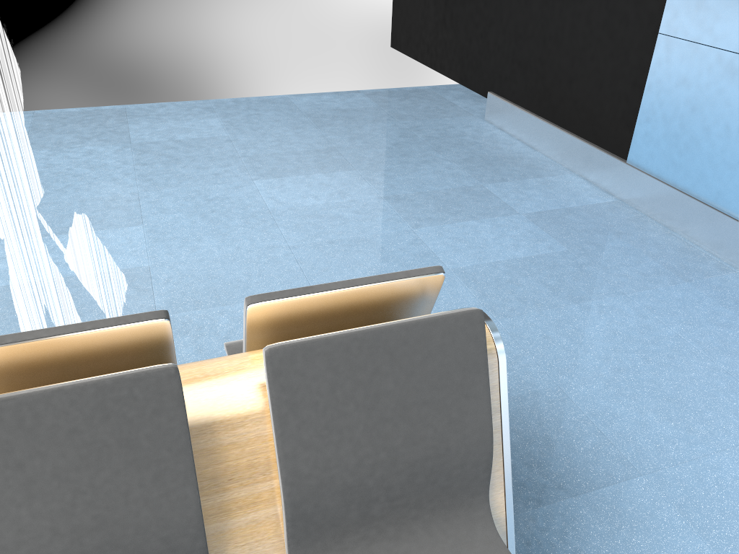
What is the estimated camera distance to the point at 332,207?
3990 mm

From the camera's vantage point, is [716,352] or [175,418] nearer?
[175,418]

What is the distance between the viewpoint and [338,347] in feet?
4.29

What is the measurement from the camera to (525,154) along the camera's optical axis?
494cm

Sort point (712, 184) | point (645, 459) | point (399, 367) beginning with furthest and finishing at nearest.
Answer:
point (712, 184)
point (645, 459)
point (399, 367)

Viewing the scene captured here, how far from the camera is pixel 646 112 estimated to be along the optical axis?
12.9 feet

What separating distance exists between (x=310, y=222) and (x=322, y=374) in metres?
2.56

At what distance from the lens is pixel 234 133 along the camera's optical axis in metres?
5.16

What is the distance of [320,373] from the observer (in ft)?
4.27

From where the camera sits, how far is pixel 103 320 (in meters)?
1.33

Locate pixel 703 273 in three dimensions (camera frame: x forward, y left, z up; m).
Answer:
(3.41, -1.78, 0.02)

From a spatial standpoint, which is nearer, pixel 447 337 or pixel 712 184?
pixel 447 337

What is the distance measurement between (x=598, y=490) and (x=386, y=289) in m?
1.15

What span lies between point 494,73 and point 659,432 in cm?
453

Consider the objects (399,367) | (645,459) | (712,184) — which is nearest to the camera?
(399,367)

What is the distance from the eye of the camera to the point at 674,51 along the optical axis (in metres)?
3.68

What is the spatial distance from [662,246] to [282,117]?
332cm

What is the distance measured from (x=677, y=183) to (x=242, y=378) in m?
3.32

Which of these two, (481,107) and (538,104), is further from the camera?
(481,107)

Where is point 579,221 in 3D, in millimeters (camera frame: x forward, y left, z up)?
(3931, -1292, 344)

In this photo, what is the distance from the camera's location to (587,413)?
2.44 m

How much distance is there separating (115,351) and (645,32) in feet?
13.7

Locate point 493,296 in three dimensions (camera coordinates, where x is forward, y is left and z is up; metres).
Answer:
(3.14, -0.61, -0.10)
